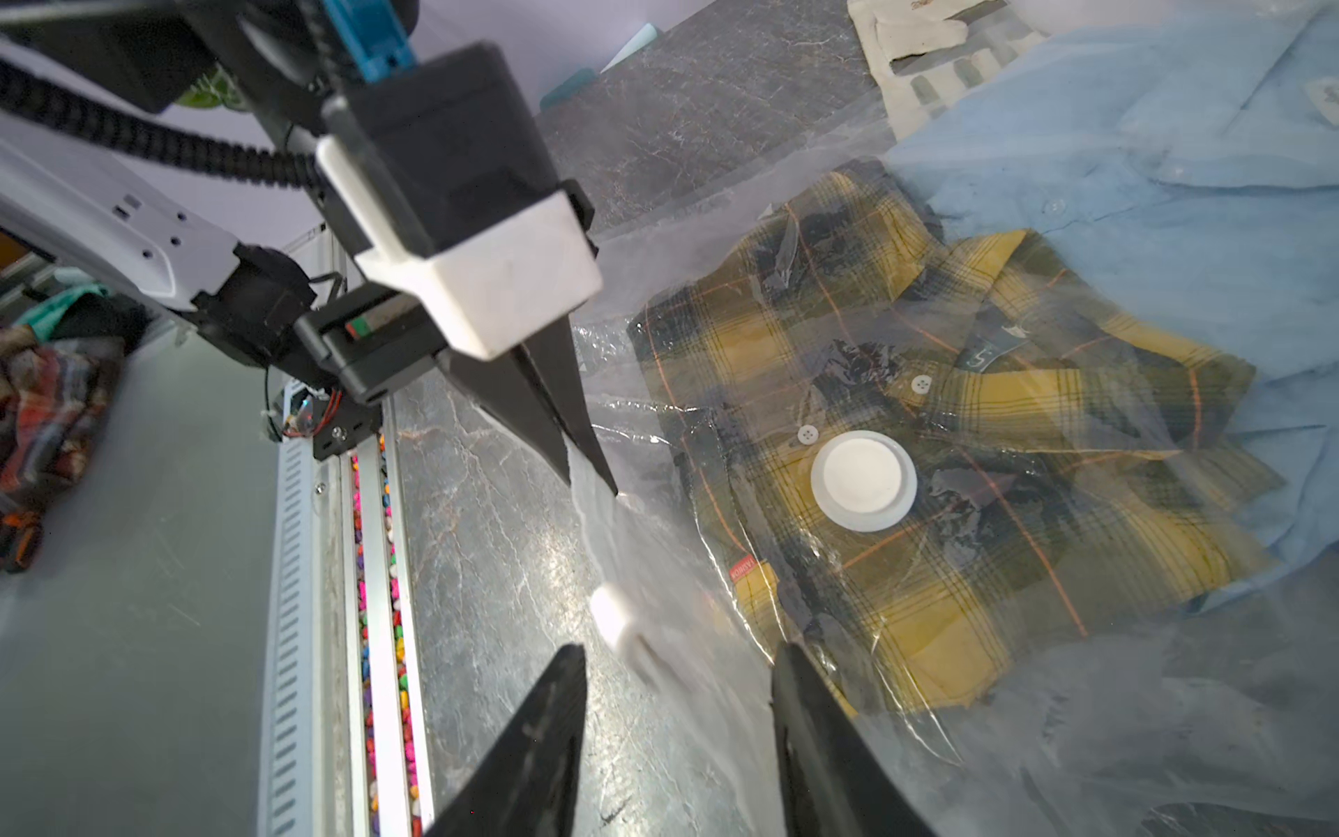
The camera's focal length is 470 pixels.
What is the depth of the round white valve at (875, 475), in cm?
25.3
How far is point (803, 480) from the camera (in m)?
0.286
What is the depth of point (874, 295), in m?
0.336
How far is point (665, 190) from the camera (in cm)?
48.5
